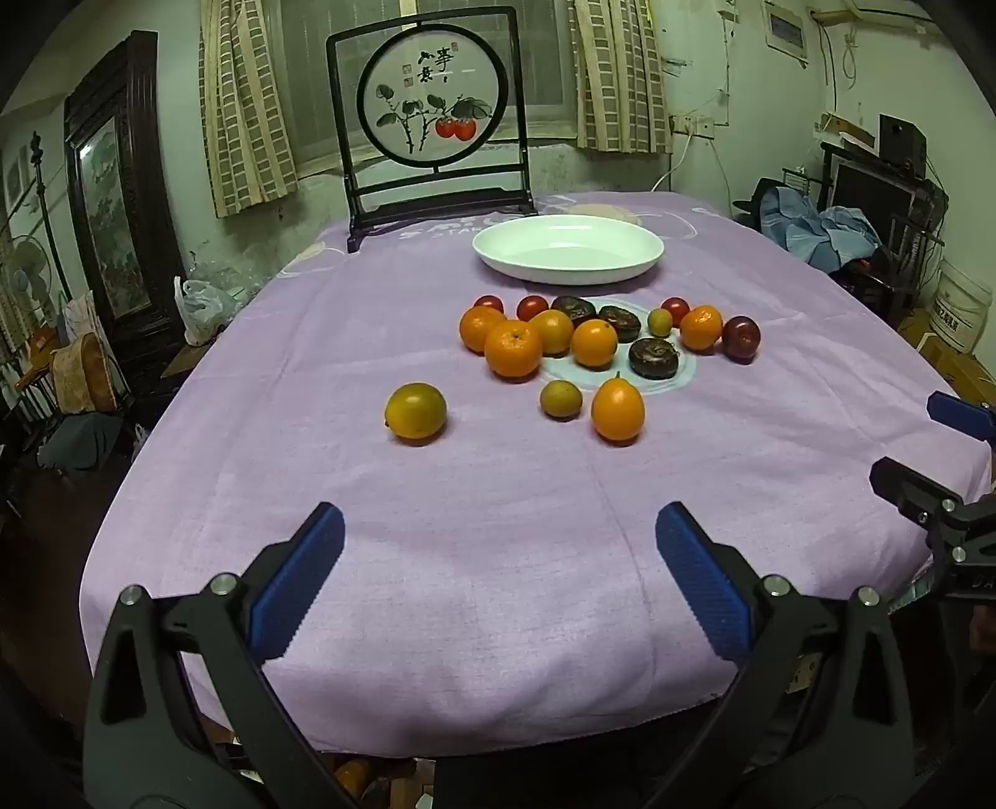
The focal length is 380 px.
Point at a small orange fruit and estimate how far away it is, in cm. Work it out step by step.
Pixel: (513, 346)
Edges: (484, 349), (542, 349)
Size in the image = 542 - 484 = 58 px
True size ≈ 4.4 cm
Depth = focal length × true size / size in the image = 380 × 4.4 / 58 = 28.8 cm
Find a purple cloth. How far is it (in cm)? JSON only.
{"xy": [499, 599], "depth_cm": 16.0}
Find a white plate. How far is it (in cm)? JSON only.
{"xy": [561, 248], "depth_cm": 51.5}
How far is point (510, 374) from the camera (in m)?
0.292
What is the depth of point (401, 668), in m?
0.133
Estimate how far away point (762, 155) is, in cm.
107.8
